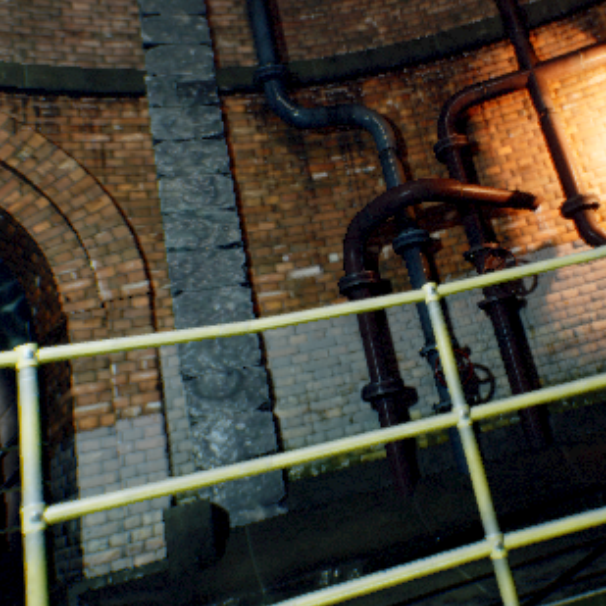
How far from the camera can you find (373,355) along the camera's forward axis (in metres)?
5.59

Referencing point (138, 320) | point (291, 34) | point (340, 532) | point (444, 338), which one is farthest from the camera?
point (291, 34)

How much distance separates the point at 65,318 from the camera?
19.6 feet

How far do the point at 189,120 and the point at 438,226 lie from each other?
106 inches

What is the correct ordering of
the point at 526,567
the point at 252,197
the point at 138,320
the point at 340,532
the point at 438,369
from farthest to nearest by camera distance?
the point at 252,197, the point at 138,320, the point at 438,369, the point at 340,532, the point at 526,567

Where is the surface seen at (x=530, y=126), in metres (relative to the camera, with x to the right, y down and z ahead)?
(2.40, -1.87, 6.15)

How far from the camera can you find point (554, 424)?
17.8 feet

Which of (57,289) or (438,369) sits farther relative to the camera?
(57,289)

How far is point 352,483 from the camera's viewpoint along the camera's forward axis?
5.59m

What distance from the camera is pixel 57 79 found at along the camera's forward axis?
6399 millimetres

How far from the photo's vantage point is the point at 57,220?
20.0 feet

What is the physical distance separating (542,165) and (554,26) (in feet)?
5.39

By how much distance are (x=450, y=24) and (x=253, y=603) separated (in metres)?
5.92

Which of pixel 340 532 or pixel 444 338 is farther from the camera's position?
pixel 340 532

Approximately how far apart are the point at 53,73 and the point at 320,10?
2.87 m

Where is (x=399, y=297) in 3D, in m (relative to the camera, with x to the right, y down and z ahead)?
(0.40, -0.03, 2.49)

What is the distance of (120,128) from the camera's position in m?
6.51

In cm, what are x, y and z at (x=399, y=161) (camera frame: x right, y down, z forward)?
(99, -144, 615)

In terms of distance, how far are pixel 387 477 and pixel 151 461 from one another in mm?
1939

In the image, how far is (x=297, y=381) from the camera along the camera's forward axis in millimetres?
5942

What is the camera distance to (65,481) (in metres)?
5.85

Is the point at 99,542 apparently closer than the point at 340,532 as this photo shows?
No

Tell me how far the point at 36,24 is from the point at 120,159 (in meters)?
1.67
